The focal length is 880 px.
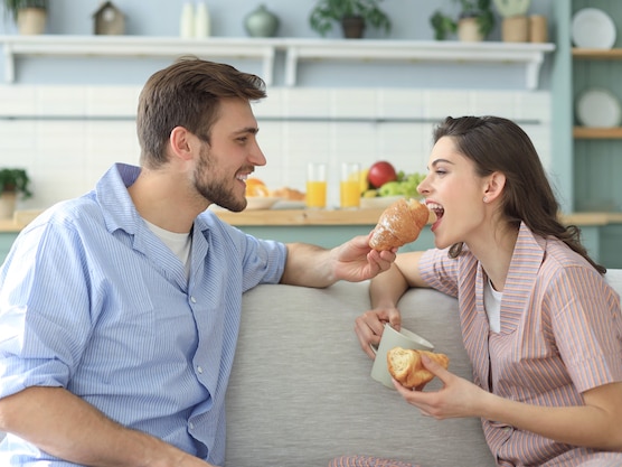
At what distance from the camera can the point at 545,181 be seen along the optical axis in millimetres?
1989

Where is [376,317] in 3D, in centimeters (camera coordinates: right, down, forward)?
(15, 20, 208)

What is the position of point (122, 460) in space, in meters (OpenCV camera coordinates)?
(-0.36, 0.43, 1.66)

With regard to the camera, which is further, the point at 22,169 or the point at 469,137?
the point at 22,169

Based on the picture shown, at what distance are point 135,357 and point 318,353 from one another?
19.1 inches

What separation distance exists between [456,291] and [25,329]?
1.06 m

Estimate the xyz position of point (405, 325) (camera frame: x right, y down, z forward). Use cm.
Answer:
(23, 22, 214)

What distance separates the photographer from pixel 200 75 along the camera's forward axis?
2006mm

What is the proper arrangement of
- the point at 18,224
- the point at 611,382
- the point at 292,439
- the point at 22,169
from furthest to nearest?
the point at 22,169 → the point at 18,224 → the point at 292,439 → the point at 611,382

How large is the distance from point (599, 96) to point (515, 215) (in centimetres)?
423

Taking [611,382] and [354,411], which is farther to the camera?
[354,411]

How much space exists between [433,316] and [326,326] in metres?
0.27

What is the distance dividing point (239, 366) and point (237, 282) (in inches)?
7.9

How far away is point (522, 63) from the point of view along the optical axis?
5.88 meters

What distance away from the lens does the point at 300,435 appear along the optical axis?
2037mm

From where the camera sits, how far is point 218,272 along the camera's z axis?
6.65 ft

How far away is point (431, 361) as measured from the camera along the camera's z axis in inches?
68.3

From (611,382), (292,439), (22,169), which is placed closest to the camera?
(611,382)

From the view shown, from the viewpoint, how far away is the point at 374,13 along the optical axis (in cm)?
559

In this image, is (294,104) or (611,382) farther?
(294,104)

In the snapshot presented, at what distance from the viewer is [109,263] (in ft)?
5.83

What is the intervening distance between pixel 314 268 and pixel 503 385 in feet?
1.84

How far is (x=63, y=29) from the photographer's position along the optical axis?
5.55m
